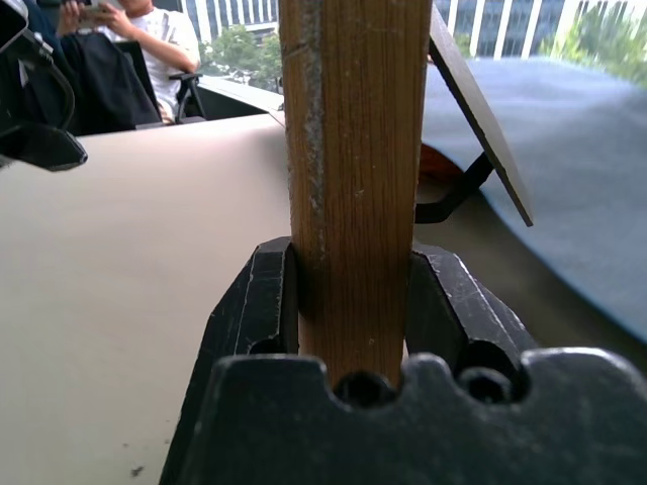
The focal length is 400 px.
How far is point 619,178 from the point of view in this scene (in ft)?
1.189

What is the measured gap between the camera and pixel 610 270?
25.2 centimetres

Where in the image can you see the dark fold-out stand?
(475,106)

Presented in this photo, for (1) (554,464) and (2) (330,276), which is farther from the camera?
(2) (330,276)

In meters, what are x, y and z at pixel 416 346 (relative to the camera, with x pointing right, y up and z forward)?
(0.022, -0.024, 0.090)

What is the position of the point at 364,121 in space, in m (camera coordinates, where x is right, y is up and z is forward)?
(0.009, 0.024, 0.080)

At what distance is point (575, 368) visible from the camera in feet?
0.187

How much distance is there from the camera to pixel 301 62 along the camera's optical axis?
7.6 cm

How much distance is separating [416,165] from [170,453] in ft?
0.228

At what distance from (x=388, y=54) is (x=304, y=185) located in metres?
0.030

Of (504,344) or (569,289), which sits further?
(569,289)

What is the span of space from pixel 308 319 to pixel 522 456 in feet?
0.199

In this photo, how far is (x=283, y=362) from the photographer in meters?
0.062

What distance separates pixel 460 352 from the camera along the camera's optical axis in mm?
65

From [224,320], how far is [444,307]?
0.126 feet

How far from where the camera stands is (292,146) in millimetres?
85

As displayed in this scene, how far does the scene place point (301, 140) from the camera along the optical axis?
0.268ft

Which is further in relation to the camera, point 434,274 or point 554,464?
point 434,274
